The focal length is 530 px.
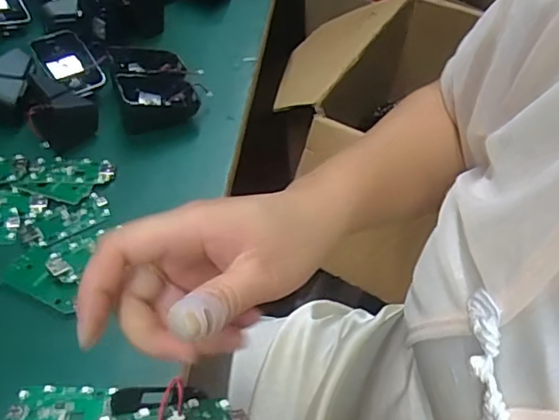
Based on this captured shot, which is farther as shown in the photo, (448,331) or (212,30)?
(212,30)

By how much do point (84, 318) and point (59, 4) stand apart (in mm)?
422

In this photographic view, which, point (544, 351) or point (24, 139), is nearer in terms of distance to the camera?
point (544, 351)

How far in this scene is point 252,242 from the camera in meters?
0.241

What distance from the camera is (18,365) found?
32.2cm

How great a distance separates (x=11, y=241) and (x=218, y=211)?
0.216 metres

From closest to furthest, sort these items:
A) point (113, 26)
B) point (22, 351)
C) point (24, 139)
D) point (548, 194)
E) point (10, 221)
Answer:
point (548, 194) → point (22, 351) → point (10, 221) → point (24, 139) → point (113, 26)

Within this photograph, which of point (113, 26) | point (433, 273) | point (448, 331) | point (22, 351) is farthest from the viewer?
point (113, 26)

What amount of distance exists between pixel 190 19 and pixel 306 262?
1.465 ft

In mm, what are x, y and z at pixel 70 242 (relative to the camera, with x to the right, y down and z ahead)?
(-149, 23, 378)

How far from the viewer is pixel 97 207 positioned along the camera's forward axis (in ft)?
1.337

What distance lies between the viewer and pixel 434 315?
10.17 inches

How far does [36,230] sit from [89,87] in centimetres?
15.9

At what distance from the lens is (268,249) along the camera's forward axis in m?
0.242

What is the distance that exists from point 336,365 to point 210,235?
269 millimetres

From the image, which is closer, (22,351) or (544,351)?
(544,351)

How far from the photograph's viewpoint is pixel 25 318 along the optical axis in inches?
13.47

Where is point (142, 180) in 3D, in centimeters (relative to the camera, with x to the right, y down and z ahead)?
(-11.2, -2.4, 43.5)

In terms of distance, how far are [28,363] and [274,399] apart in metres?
0.217

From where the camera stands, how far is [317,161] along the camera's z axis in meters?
0.653

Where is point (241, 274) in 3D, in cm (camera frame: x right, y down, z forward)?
(-1.7, 2.9, 23.6)

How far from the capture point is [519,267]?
0.210m

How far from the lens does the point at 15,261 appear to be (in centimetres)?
36.7
